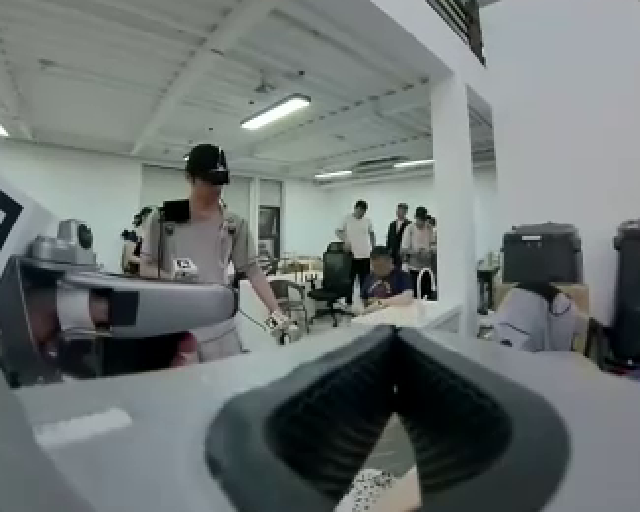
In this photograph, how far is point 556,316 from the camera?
4.094 ft

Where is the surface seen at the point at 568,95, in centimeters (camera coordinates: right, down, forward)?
(225.3, -139.9, 182.5)

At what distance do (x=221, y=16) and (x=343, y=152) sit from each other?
3609 millimetres

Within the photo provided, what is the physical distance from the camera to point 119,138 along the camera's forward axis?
14.777ft

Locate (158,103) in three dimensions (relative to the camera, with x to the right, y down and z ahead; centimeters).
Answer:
(-204.3, -170.4, 321.1)

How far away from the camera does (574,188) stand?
1.952m

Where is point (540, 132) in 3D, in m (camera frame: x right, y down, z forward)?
(2.046, -1.087, 2.099)

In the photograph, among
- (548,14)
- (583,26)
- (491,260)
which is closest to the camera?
(583,26)

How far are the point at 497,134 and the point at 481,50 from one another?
3.893 feet

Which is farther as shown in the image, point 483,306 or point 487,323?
point 483,306

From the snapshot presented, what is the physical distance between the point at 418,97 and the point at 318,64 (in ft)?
3.593

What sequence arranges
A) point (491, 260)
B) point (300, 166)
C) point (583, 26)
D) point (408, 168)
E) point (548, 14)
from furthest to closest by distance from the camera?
1. point (300, 166)
2. point (408, 168)
3. point (491, 260)
4. point (548, 14)
5. point (583, 26)

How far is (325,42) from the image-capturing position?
194.9cm

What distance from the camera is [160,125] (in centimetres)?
347.3

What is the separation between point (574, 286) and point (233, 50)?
10.187 feet

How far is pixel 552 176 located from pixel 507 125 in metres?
0.711

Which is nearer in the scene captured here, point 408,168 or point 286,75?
point 286,75

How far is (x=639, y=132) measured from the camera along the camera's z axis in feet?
4.670

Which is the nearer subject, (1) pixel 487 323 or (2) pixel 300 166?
(1) pixel 487 323

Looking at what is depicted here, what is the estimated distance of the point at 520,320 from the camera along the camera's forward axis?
1.357 metres

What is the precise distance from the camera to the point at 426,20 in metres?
1.557

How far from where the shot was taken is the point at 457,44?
1.898 m

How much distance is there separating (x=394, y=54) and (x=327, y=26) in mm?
677
